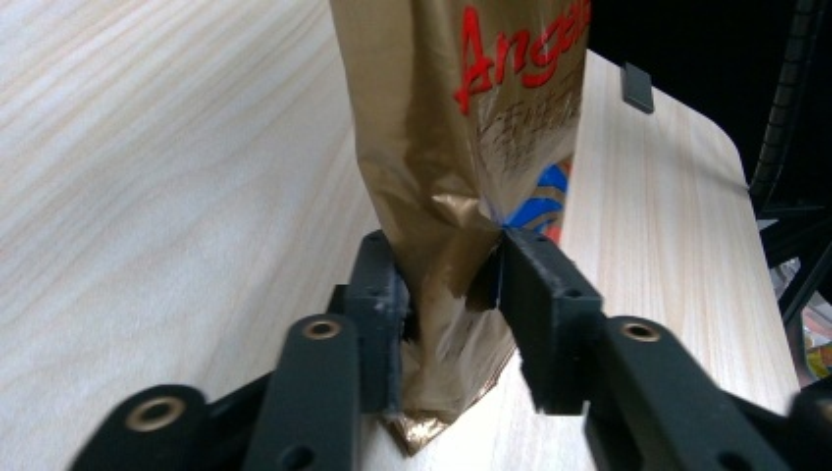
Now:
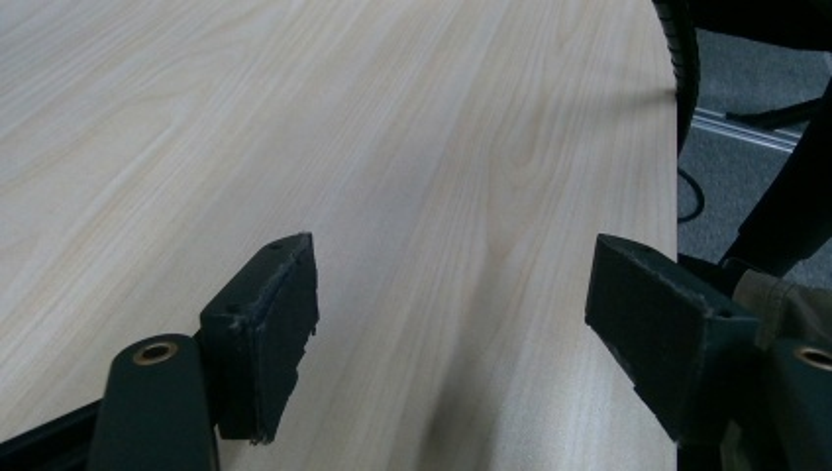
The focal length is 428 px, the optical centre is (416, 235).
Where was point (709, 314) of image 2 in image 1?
on the gripper
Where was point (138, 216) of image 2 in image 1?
out of view
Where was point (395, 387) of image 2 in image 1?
out of view
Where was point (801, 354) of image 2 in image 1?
on the gripper
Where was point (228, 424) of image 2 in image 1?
on the gripper
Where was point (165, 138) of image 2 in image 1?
out of view
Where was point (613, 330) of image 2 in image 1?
on the gripper
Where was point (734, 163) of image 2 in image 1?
hidden
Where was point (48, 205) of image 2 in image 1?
out of view
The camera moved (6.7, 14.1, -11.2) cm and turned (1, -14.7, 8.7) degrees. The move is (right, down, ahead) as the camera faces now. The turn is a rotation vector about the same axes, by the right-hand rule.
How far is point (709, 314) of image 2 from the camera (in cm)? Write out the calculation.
Match in image 1: it moves with the camera, so can't triangulate
Estimated depth ≈ 6.7 cm
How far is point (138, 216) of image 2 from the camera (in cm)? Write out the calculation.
Match in image 1: out of view, so can't triangulate
Estimated depth ≈ 17.0 cm
